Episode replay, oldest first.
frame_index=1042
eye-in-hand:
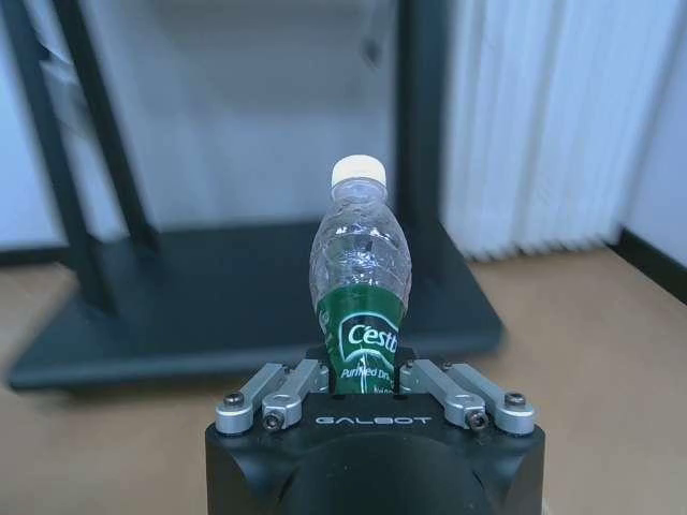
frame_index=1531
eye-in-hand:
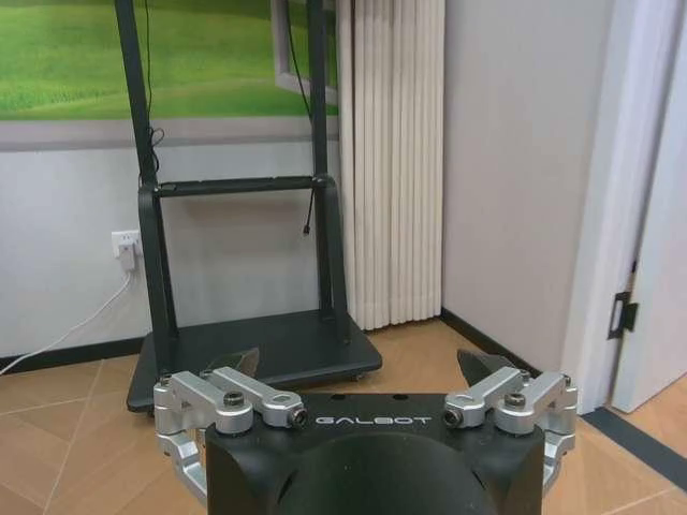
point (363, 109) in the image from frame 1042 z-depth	0.847 m
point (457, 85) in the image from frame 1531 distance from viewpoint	1.387 m
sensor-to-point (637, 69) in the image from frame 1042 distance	0.713 m
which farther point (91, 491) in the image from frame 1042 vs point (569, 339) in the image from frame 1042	Point (569, 339) in the image from frame 1042
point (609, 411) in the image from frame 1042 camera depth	0.563 m
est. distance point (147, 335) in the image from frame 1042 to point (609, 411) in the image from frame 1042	0.654 m
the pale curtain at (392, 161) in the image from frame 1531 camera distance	1.408 m
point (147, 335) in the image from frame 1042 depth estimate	0.607 m
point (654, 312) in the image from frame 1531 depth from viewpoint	1.047 m
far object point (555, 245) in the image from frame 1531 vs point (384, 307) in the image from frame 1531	Point (384, 307) in the image from frame 1531
